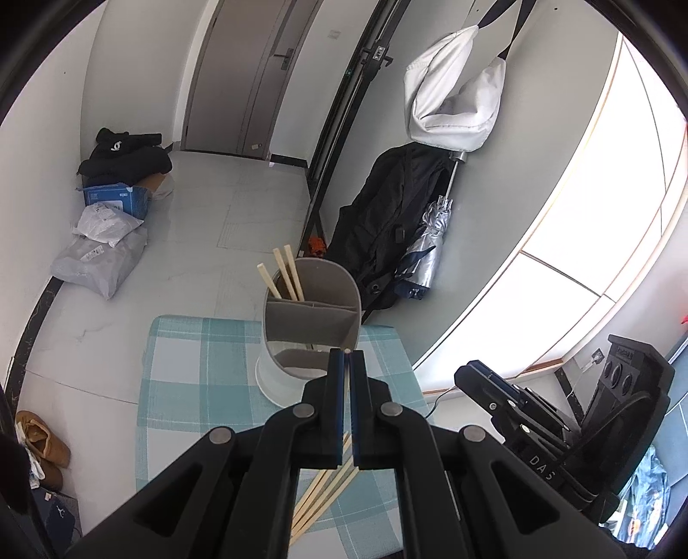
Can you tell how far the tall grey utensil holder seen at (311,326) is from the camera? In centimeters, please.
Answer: 30.4 cm
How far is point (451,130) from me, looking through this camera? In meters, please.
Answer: 0.369 m
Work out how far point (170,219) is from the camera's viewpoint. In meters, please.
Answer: 1.136 m
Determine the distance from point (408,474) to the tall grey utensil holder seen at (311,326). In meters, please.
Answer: 0.258 m
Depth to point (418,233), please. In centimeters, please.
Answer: 51.3 cm
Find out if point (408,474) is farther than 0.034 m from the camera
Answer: yes
